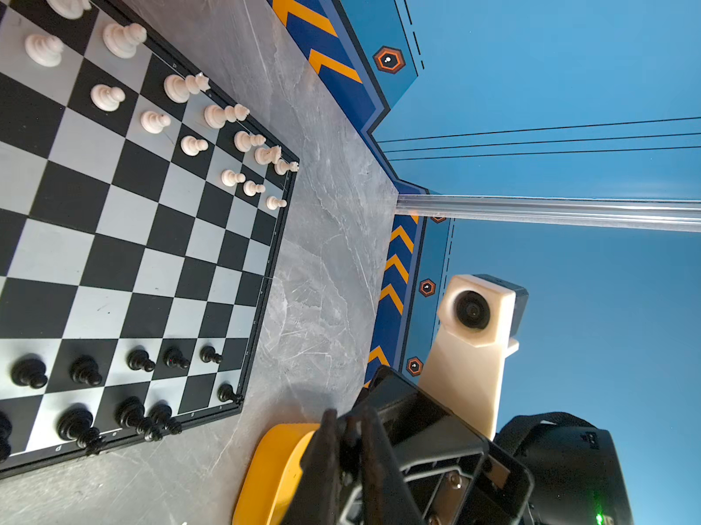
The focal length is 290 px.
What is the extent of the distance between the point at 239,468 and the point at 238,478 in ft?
0.046

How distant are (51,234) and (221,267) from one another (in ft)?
0.451

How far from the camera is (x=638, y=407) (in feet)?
1.912

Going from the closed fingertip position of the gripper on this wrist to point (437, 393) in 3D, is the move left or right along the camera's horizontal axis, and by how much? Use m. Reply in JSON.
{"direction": "right", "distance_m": 0.055}

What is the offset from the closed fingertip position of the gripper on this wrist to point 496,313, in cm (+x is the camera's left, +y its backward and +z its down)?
(-7.8, -6.1, -2.4)

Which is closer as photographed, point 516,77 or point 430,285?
point 516,77

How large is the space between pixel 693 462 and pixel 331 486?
838mm

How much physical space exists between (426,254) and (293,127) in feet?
1.738

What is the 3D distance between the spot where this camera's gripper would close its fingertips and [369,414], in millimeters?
11

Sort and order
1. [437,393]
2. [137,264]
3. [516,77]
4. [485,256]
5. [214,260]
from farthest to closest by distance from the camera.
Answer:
[485,256]
[516,77]
[214,260]
[137,264]
[437,393]

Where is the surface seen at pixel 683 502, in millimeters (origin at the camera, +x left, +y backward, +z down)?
(-596, -533, 400)

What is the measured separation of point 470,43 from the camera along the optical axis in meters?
0.367

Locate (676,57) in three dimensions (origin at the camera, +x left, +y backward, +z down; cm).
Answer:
(-37.0, -32.9, -21.7)

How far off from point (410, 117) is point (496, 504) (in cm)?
52.5

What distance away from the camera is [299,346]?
49.5 cm

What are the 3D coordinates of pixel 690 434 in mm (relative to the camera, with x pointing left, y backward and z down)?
(-626, -546, 296)

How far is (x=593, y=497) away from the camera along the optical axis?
0.175 m

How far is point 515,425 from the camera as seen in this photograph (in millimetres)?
230

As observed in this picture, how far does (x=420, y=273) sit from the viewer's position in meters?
0.824

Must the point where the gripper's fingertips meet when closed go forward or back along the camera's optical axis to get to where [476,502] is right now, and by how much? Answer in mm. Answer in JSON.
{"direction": "forward", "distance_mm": 62}

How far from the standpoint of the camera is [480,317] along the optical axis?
16.3 cm

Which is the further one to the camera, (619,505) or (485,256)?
(485,256)

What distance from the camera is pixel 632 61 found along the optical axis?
343 millimetres

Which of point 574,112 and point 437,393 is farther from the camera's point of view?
point 574,112

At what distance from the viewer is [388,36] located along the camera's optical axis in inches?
15.17

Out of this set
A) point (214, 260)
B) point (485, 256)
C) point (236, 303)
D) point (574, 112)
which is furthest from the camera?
point (485, 256)

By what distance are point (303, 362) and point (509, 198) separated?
0.614 meters
